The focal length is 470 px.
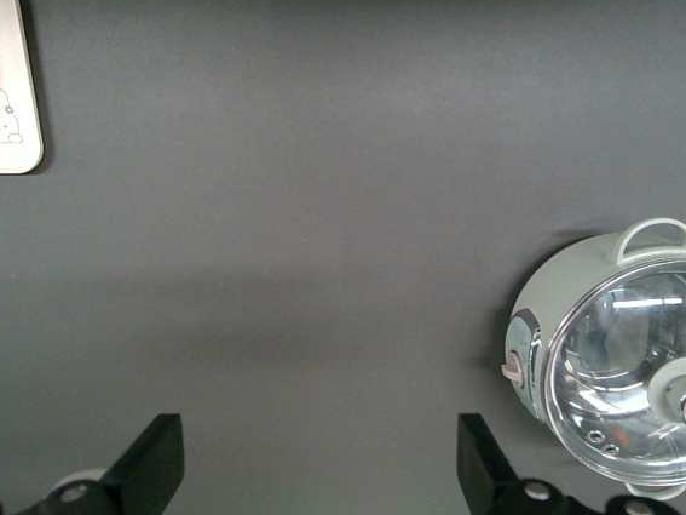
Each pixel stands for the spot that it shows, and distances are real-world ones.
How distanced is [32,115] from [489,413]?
681 millimetres

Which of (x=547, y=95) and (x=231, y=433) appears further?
(x=231, y=433)

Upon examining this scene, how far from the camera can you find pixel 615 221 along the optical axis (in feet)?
1.809

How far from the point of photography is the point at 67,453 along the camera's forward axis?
666 mm

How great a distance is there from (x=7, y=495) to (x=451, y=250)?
29.09 inches

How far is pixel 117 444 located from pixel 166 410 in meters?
0.095

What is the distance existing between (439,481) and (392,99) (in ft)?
1.672

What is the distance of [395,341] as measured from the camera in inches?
23.67

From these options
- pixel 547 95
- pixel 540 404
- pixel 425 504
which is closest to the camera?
pixel 540 404

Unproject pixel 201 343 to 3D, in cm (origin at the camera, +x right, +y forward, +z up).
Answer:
(-18.7, 61.7, -11.4)

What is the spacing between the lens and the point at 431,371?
0.608m

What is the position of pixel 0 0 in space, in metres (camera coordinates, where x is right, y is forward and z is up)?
(-0.388, 0.530, 0.291)

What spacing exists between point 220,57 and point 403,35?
20.7cm

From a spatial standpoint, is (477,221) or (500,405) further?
(500,405)

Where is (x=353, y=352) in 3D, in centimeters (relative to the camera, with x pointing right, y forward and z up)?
(1.4, 60.8, -12.3)

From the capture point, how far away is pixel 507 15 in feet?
1.667

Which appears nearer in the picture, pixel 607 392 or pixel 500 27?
pixel 500 27

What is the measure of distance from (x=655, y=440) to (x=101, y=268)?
0.672 metres

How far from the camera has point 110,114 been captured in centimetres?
55.5

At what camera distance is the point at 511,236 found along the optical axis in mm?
563

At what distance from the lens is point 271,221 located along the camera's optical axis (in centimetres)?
57.4

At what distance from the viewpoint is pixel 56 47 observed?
21.30 inches

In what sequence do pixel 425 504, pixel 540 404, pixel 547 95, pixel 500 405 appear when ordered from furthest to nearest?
pixel 425 504 > pixel 500 405 > pixel 547 95 > pixel 540 404
